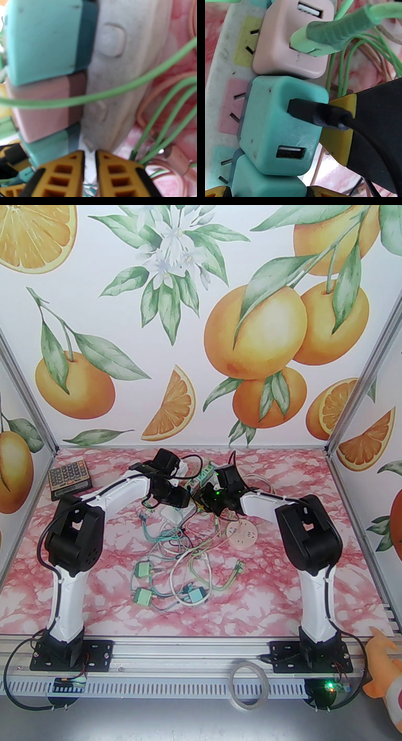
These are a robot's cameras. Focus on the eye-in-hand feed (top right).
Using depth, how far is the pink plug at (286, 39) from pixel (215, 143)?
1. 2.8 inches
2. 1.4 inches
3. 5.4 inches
1
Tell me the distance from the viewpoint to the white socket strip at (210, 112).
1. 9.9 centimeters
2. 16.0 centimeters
1
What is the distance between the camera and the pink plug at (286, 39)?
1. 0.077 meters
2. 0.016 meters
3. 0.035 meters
1
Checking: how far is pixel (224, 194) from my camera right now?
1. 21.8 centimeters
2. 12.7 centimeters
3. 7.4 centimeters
3
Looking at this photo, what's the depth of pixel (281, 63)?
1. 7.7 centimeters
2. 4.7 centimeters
1
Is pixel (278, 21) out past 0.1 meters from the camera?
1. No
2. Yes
1
